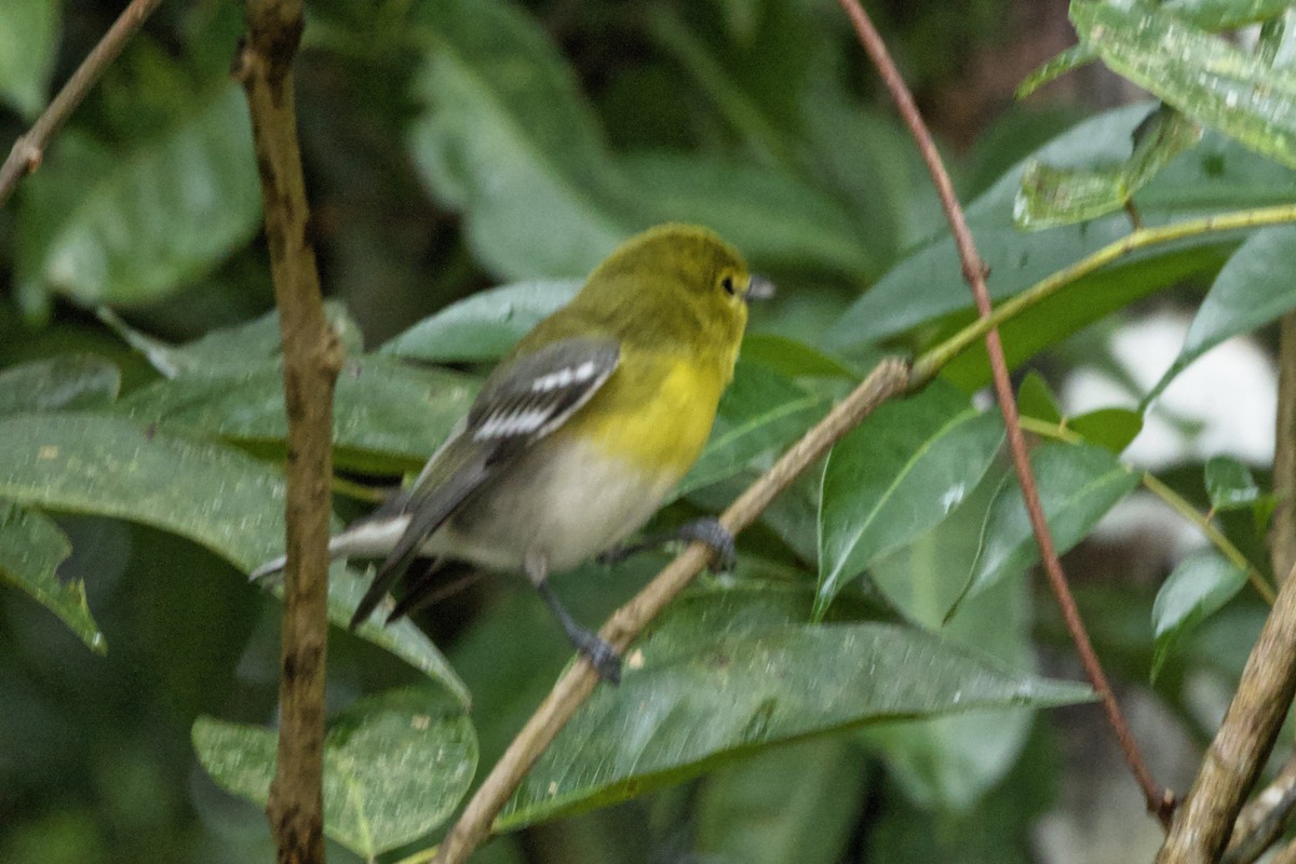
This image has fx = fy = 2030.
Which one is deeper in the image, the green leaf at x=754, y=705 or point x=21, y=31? Of point x=21, y=31 and the green leaf at x=754, y=705, the one farther from the camera is point x=21, y=31.
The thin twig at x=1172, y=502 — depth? The depth at the thin twig at x=1172, y=502 is 396 mm.
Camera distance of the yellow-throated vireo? The estimated depth of the yellow-throated vireo from the camera is 473 mm.
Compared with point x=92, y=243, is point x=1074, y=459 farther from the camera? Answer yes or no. No.
